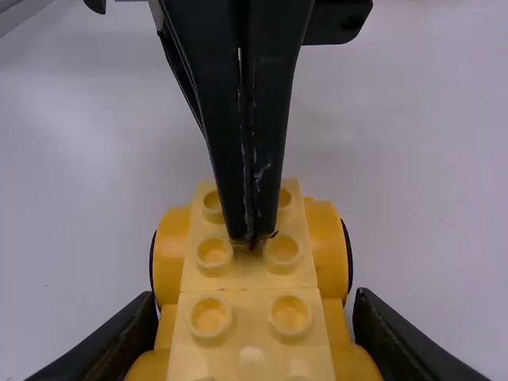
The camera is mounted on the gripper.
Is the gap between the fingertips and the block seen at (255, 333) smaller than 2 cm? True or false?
False
